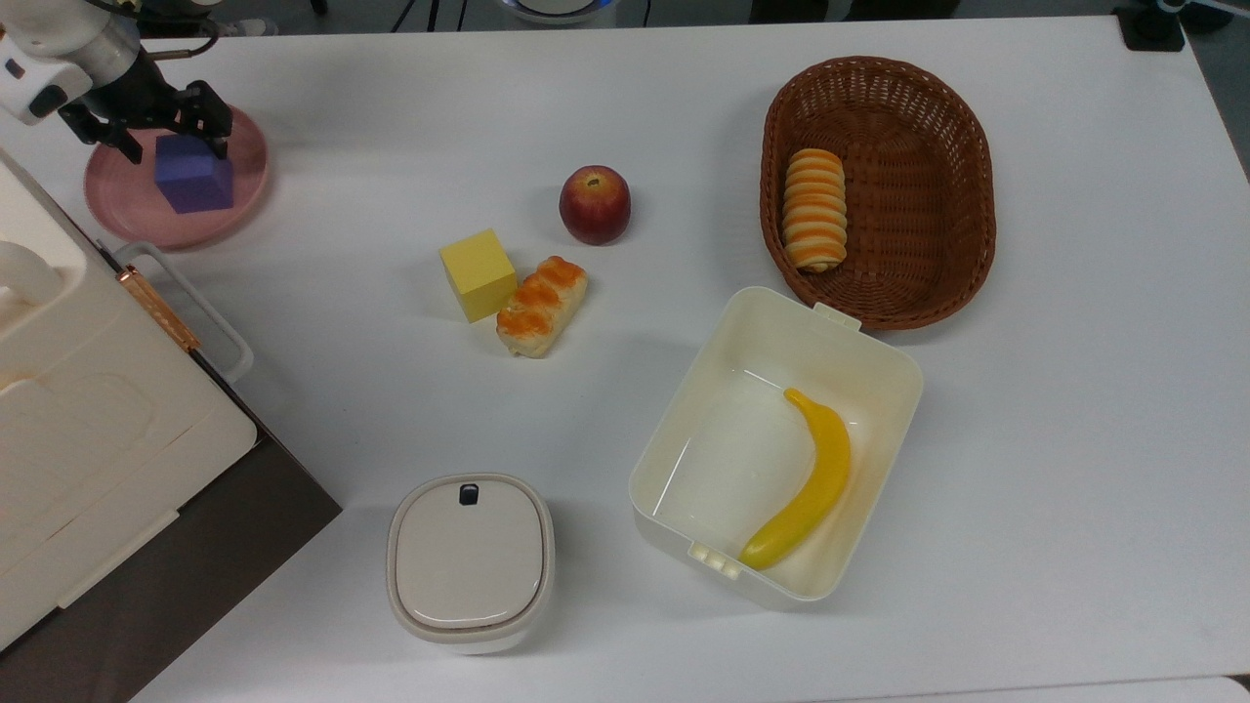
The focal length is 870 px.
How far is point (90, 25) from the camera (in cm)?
71.1
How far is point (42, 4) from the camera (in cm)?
66.9
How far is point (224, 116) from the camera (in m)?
0.887
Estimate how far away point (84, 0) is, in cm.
69.9
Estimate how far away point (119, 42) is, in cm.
74.4
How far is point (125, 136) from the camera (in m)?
0.902
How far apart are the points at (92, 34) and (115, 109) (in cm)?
9.5
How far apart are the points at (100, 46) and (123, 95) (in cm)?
6.5
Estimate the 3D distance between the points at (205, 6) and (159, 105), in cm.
18.3
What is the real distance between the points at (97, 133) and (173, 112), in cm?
9.8
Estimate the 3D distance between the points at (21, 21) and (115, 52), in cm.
7.3
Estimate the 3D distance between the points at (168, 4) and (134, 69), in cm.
12.8
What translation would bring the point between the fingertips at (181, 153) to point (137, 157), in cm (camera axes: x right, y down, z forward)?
-4.1, 0.6, -1.0
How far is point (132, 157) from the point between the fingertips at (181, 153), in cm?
4.7
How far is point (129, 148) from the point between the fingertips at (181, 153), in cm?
4.8
